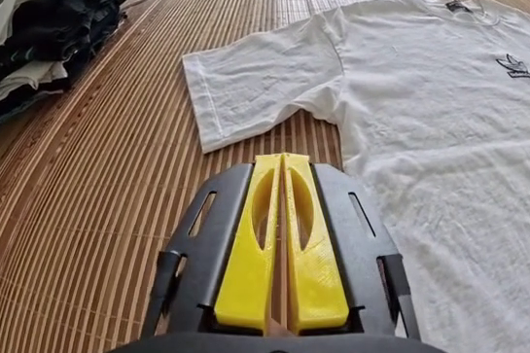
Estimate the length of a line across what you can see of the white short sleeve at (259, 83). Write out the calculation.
Actual size: about 23.7 cm
Opposite edges: (192, 100), (340, 63)
Apparent size = sqrt((340 - 192)^2 + (100 - 63)^2) = 153 px
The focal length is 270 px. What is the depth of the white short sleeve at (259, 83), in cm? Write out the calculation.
Depth = focal length * actual size / apparent size = 270 * 23.7 / 153 = 41.8 cm
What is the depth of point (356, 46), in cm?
44.3
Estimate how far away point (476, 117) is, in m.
0.30
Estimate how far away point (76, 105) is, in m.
0.46
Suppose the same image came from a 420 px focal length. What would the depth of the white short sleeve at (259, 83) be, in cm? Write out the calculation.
Depth = focal length * actual size / apparent size = 420 * 23.7 / 153 = 65.1 cm
